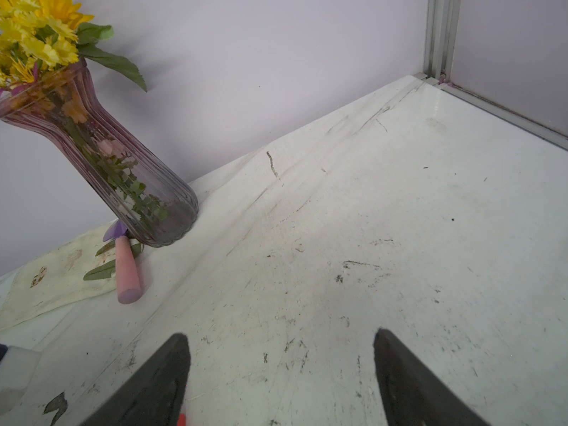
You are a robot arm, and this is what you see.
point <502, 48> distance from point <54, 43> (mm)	521
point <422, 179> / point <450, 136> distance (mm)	77
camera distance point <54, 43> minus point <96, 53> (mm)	-63
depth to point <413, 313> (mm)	203
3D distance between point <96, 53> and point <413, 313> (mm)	401
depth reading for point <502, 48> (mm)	333
